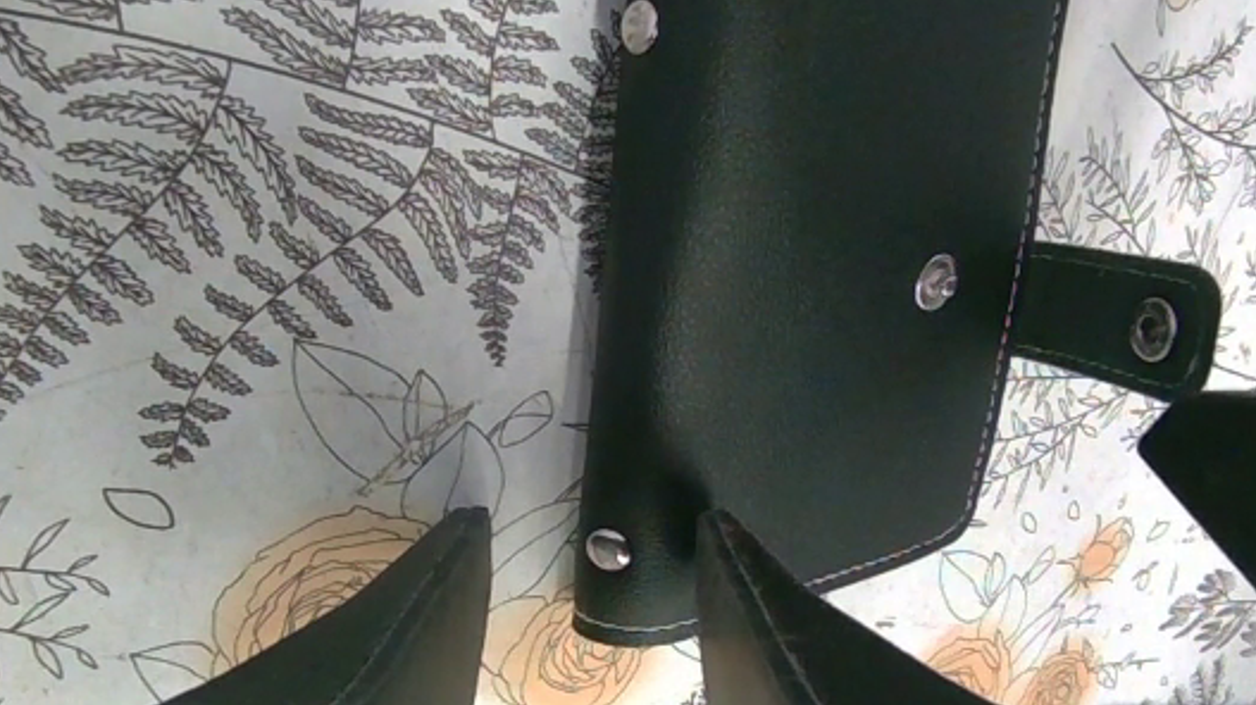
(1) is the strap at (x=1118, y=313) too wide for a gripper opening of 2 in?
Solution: nope
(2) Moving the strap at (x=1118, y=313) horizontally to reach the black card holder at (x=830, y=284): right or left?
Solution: left
